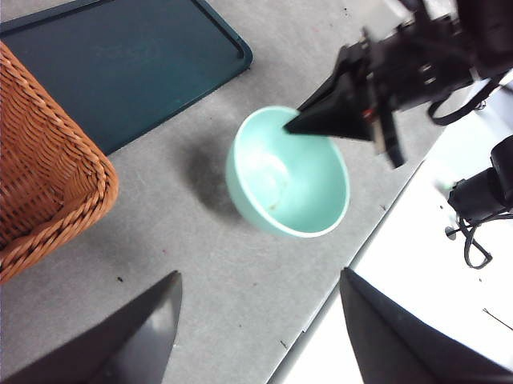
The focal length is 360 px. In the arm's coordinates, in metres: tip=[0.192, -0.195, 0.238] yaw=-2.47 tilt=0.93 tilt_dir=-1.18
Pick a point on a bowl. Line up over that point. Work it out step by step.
Bowl: pixel (288, 177)
Spot straight below the gripper: (173, 352)
Offset right in the image ≈ 0.096 m
Offset up in the image ≈ 0.169 m
Image right, in the arm's axes = (cos(yaw), sin(yaw)) = (cos(-2.47), sin(-2.47)) = (-0.783, -0.622)
Image up, in the arm's axes = (-sin(yaw), cos(yaw)) = (0.622, -0.783)
Move = offset right × image right + offset up × image up = 0.096 × (-0.783, -0.622) + 0.169 × (0.622, -0.783) = (0.030, -0.192) m
New position = tip + move = (0.192, -0.195) + (0.030, -0.192) = (0.222, -0.387) m
Length of the move = √(0.030² + (-0.192)²) = 0.194 m
Lined up already (within 0.02 m)? 0.194 ≥ 0.02, so no
